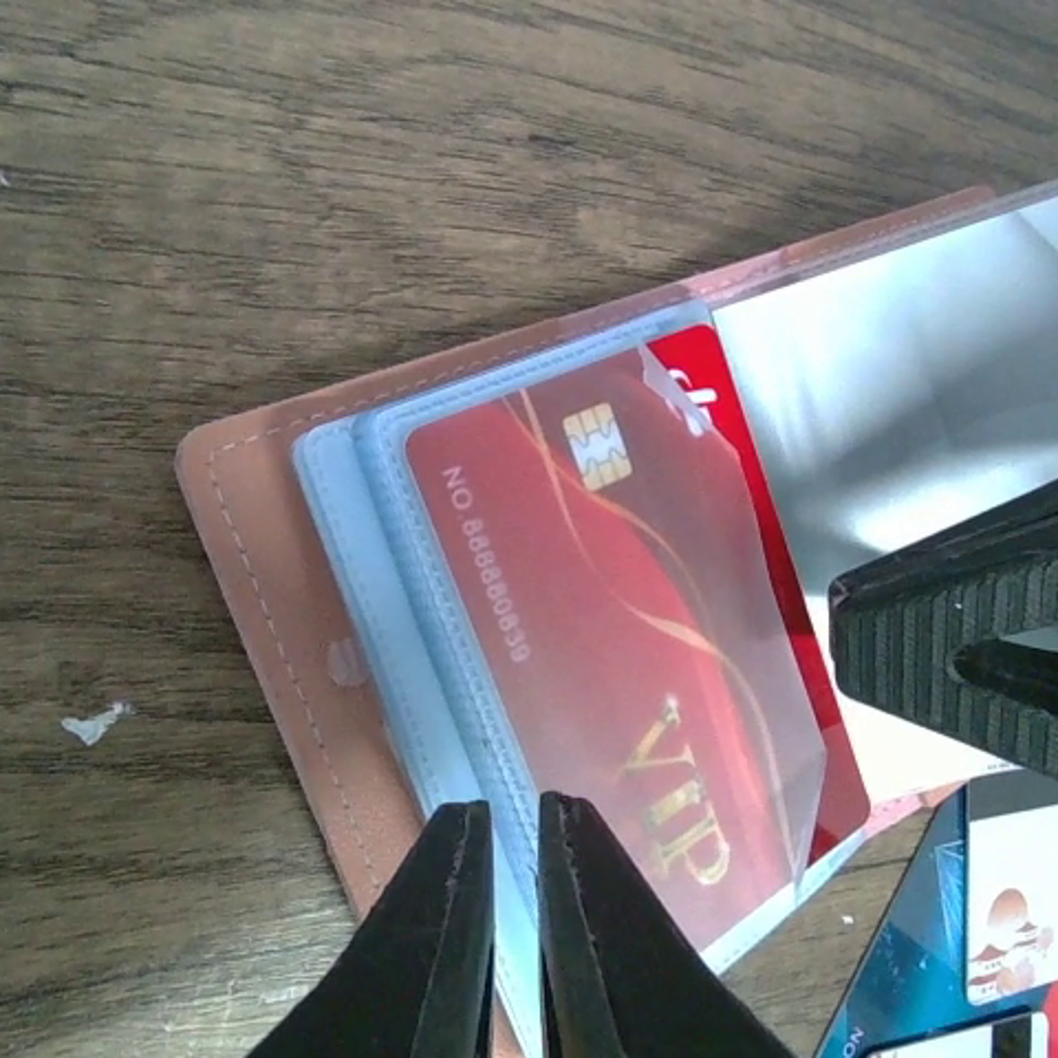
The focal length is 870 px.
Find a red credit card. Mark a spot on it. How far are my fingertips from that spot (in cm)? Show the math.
Where the fingertips would meet: at (516, 851), depth ≈ 9.5 cm
Red credit card: at (594, 508), depth ≈ 11.9 cm
Forward = object depth − fingertip depth = 11.9 − 9.5 = 2.4 cm
Right of the fingertips ≈ 1.1 cm
Down from the fingertips ≈ -3.9 cm
Straight-line distance = √(forward² + right² + down²) = √(2.4² + 1.1² + (-3.9)²) = 4.7 cm
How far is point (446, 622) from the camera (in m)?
0.109
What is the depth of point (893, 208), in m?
0.168
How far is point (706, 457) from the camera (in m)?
0.129
